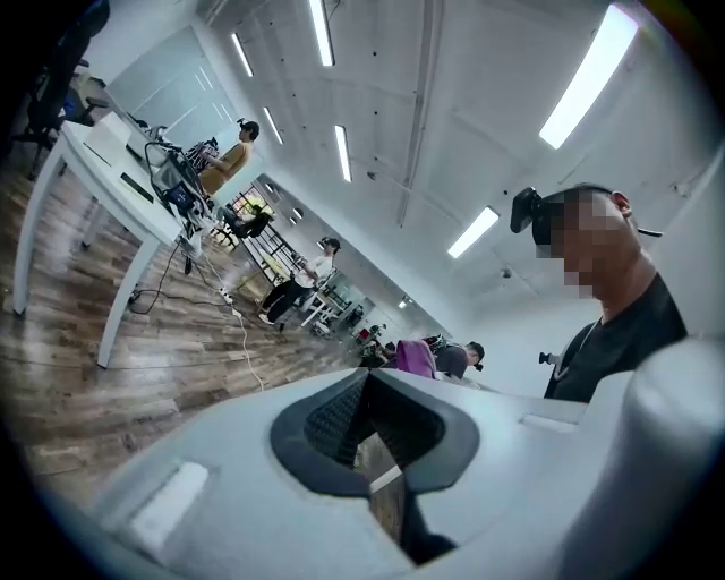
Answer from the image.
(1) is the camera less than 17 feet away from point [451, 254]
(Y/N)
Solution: Y
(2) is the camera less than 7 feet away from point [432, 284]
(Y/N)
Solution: N
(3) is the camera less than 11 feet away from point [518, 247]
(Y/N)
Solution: Y
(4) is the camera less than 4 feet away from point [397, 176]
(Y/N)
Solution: N
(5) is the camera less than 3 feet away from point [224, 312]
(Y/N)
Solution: N
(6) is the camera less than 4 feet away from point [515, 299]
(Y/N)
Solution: N
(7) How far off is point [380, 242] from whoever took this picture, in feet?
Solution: 13.1
